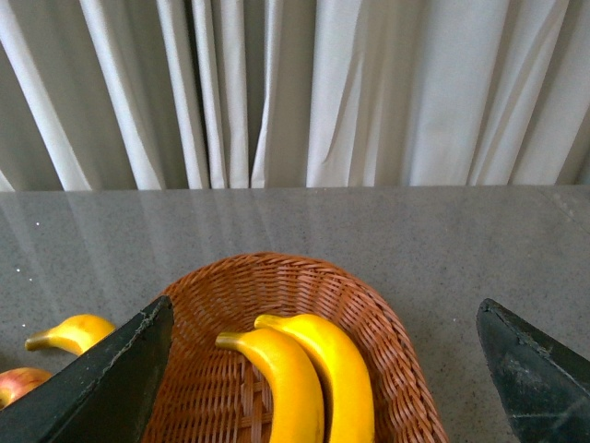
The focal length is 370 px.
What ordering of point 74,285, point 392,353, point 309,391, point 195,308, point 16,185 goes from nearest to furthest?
point 309,391, point 392,353, point 195,308, point 74,285, point 16,185

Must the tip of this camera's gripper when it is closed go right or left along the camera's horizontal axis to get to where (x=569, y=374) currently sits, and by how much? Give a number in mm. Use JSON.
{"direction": "right", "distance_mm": 45}

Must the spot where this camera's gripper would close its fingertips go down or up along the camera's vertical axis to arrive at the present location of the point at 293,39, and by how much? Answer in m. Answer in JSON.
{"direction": "up", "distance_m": 0.294}

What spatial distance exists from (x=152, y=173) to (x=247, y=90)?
228mm

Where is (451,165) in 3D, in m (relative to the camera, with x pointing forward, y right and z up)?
(0.627, 0.268, 0.103)

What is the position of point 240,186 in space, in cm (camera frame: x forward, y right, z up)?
(66.4, -9.9, 7.0)

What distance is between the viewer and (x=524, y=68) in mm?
518

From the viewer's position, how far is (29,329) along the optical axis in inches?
15.63

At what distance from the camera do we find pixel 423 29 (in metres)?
0.523

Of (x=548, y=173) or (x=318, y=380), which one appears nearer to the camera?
(x=318, y=380)

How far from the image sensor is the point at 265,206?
24.15 inches

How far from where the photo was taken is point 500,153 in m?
0.611

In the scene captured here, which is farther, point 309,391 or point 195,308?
point 195,308

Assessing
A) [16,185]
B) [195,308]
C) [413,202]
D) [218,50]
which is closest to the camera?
[195,308]

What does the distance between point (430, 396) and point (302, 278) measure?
166 millimetres

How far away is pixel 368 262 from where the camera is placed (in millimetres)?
485

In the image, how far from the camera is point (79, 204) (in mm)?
627

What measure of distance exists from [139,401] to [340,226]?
0.490 meters

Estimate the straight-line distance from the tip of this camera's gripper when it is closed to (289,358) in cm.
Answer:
21.5

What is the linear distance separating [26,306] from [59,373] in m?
0.452

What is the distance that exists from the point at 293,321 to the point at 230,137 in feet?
1.236

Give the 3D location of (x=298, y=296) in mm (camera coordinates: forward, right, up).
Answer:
(387, 3, -75)

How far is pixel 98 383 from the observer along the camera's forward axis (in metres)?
0.066

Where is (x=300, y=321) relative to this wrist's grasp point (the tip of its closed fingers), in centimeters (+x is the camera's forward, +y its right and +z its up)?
(23.6, -0.2, -6.5)

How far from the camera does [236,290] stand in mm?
385

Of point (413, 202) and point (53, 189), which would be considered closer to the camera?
point (413, 202)

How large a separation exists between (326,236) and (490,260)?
222 millimetres
